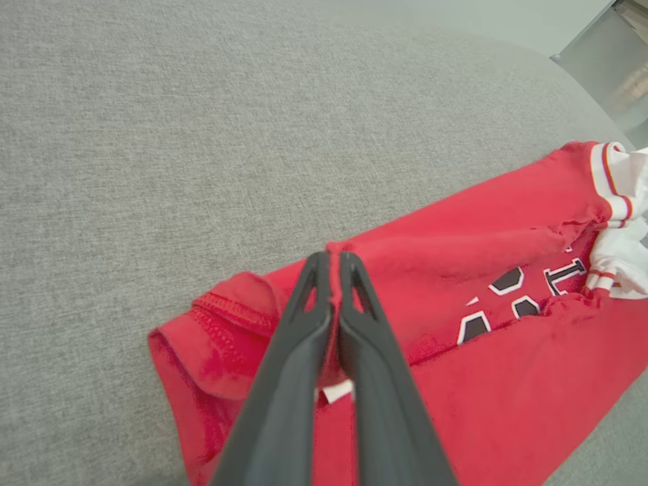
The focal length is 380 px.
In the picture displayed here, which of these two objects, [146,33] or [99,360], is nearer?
[99,360]

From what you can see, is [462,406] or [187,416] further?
[462,406]

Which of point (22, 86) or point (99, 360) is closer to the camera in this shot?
point (99, 360)

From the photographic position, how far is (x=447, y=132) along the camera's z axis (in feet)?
0.979

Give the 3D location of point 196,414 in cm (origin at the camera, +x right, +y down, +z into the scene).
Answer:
(-4.6, 6.2, 13.6)

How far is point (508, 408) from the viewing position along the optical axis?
19.8cm

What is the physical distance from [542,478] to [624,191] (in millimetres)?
220

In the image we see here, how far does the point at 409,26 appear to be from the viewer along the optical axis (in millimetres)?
396

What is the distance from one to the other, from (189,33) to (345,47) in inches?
5.05

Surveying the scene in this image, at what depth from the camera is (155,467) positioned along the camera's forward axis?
12.8 centimetres

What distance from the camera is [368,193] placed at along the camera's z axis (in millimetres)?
228

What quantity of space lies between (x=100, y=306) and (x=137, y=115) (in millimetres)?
102

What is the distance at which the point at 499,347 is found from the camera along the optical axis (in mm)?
212

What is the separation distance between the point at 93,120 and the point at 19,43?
2.43 inches

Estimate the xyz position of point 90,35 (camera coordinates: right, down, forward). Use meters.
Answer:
(-0.130, -0.116, 0.206)

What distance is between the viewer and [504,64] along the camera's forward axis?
44.9cm

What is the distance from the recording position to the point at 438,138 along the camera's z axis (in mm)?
289

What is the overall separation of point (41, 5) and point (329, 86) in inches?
6.92

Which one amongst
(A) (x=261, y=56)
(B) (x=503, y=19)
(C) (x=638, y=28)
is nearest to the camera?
(A) (x=261, y=56)

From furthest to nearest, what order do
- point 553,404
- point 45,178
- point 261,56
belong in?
point 261,56, point 553,404, point 45,178

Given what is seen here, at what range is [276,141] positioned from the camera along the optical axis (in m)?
0.218

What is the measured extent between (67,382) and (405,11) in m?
0.836

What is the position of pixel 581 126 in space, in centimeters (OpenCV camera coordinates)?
(30.9, -14.0, 44.9)
